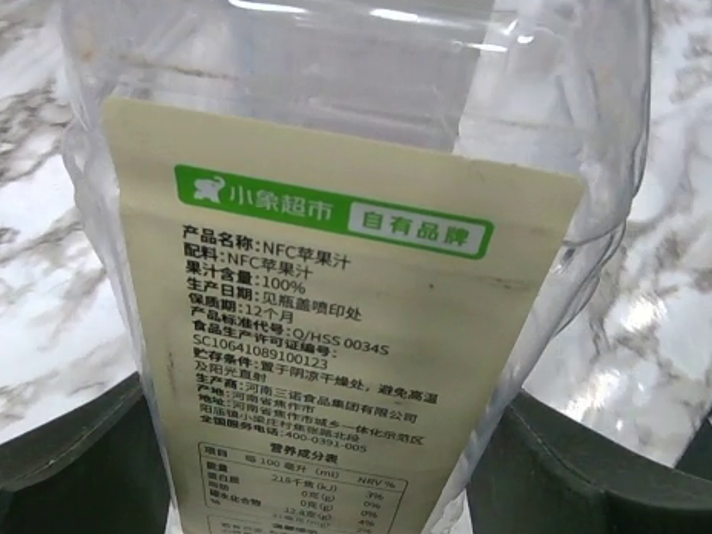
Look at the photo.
<question>Quick one: depth of the spot at x=520, y=270? Answer in a sentence.</question>
<answer>It's roughly 2.8 inches from the lens.</answer>
<question>How far from the spot at x=507, y=197 is the spot at x=520, y=270? Answer in a sentence.</question>
<answer>It's about 0.4 inches.</answer>
<question>Which is closest to the camera between the spot at x=106, y=531 and the spot at x=507, y=197? Tell me briefly.</question>
<answer>Going with the spot at x=507, y=197.</answer>
<question>If I'm looking through this camera, how far away is the spot at x=491, y=327? Tell me briefly.</question>
<answer>Approximately 3.1 inches.</answer>
<question>Looking at this photo, what's the depth of the spot at x=158, y=365? Tell me briefly.</question>
<answer>About 3.6 inches.</answer>
